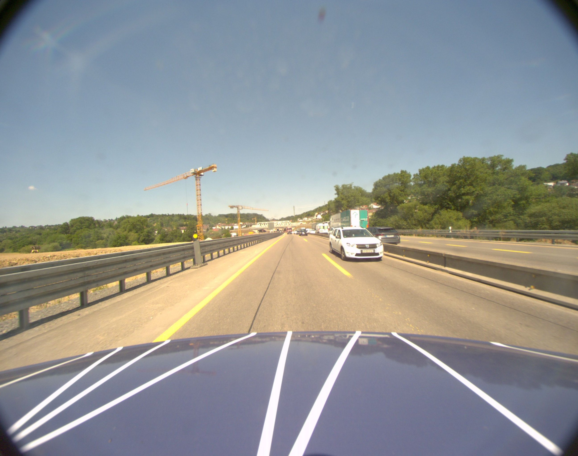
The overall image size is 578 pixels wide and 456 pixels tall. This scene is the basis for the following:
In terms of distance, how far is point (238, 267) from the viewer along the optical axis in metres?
8.98

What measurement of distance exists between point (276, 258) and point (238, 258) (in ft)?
8.01

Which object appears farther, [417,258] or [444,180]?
[444,180]

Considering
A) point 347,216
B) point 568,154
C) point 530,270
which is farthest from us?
point 568,154

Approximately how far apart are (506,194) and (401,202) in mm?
27305

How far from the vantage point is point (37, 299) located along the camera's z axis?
12.0 ft

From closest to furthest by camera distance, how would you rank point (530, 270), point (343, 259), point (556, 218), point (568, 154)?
point (530, 270)
point (343, 259)
point (556, 218)
point (568, 154)

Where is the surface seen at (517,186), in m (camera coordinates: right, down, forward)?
(75.21, -14.53, 67.28)

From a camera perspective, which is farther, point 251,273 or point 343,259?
point 343,259

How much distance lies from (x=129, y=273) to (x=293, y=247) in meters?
12.3

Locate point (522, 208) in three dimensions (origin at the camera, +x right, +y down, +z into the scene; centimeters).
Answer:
(7896, -740, 6889)

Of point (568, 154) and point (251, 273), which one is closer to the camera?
point (251, 273)

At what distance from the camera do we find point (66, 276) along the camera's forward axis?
413 cm

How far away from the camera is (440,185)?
71.3 meters

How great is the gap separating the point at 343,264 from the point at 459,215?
76.6 m

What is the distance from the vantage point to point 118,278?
532 centimetres

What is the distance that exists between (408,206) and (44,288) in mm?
85084

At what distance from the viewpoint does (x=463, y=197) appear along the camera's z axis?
219 ft

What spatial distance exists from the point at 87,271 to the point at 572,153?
11427cm

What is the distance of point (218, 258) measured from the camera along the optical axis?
1247 cm

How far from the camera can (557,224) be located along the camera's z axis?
5529 centimetres

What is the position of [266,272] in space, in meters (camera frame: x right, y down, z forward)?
(-0.88, 1.61, 7.68)

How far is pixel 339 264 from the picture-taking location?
852 cm
